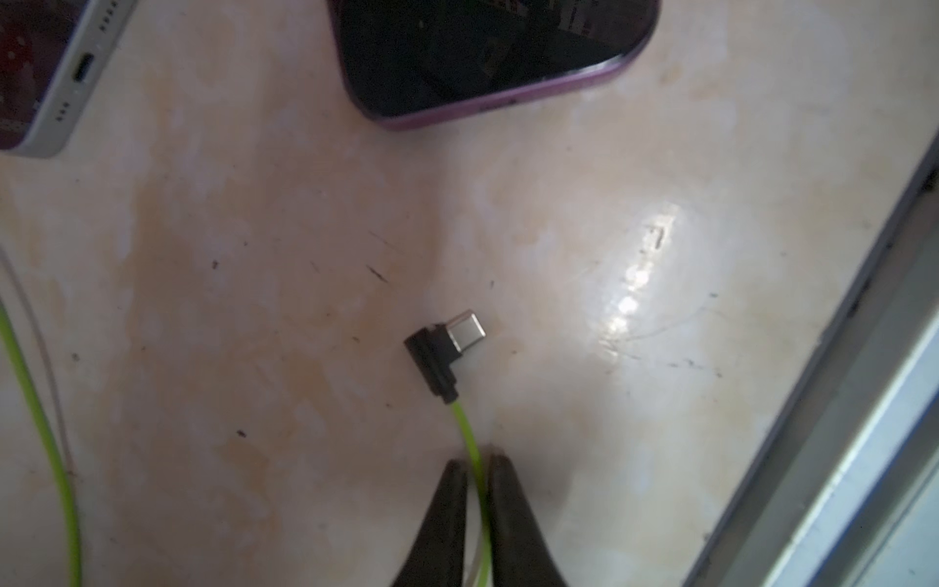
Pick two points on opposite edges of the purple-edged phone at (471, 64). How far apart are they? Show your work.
Real size ≈ 6.5 cm
Edge pixels: (342, 64), (626, 64)
Apparent size = 626 - 342 = 284 px
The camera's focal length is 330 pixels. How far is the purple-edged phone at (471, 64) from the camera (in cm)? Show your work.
Depth = focal length * real size / apparent size = 330 * 6.5 / 284 = 7.6 cm
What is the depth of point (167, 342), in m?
0.105
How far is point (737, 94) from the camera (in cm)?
7.2
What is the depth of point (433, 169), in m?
0.084
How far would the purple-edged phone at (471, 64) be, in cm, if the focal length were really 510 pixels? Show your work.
Depth = focal length * real size / apparent size = 510 * 6.5 / 284 = 11.7 cm
